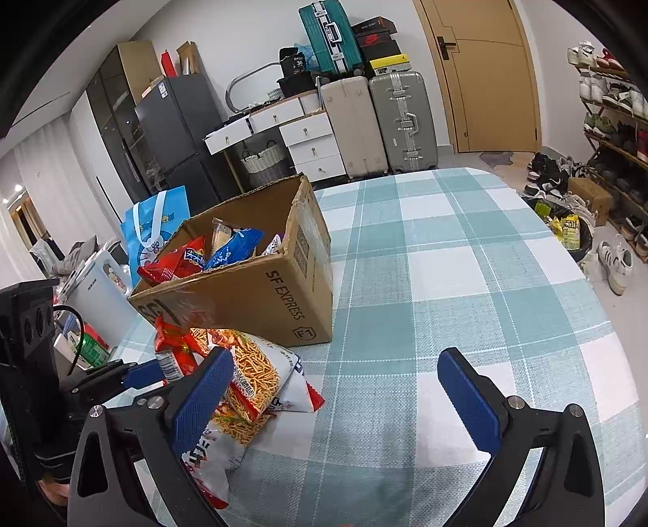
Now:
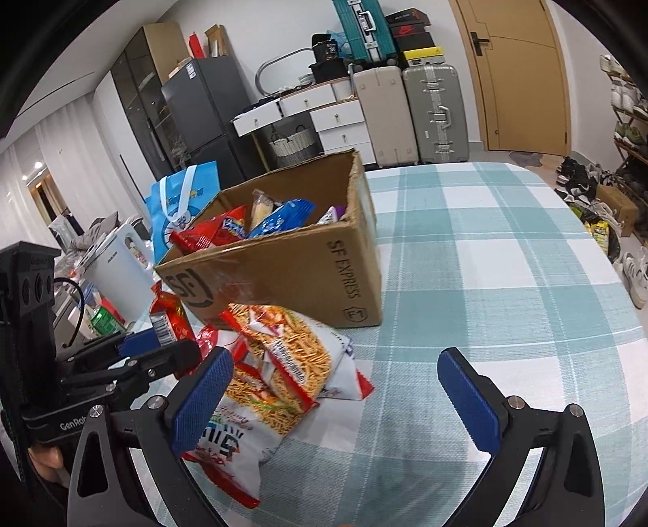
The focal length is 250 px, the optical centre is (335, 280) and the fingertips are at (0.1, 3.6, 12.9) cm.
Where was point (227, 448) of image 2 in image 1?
[195, 457]
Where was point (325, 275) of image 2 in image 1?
[270, 301]
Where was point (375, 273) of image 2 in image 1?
[321, 294]
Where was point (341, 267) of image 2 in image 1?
[281, 293]
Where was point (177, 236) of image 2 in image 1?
[143, 270]
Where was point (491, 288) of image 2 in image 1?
[440, 298]
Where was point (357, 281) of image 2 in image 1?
[298, 305]
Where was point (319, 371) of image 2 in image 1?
[266, 386]
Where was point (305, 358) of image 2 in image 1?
[253, 375]
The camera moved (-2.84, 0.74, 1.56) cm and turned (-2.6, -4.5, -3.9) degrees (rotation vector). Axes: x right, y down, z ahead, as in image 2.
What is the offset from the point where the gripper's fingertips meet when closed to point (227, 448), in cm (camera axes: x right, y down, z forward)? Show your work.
Same point in image 1: (195, 457)
Lens distortion: too large to triangulate
Depth ≈ 11.1 cm
Right of the camera ≈ -6.3 cm
Down from the camera ≈ 9.8 cm
Offset = (right, down, depth) − fingertips = (-6.3, 9.8, 11.1) − (0.1, 3.6, 12.9) = (-6.4, 6.2, -1.8) cm
Would the fingertips close on that exact spot? no
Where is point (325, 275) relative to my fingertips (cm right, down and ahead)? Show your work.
Same point in image 1: (270, 301)
Lens distortion: too large to triangulate
Depth ≈ 16.8 cm
Right of the camera = (x − centre x) × depth / focal length = (325 − 335) × 16.8 / 250 = -0.7 cm
Down from the camera = (y − centre y) × depth / focal length = (275 − 280) × 16.8 / 250 = -0.3 cm
Offset = (right, down, depth) − fingertips = (-0.7, -0.3, 16.8) − (0.1, 3.6, 12.9) = (-0.8, -3.9, 3.9) cm
Would the fingertips close on that exact spot? no
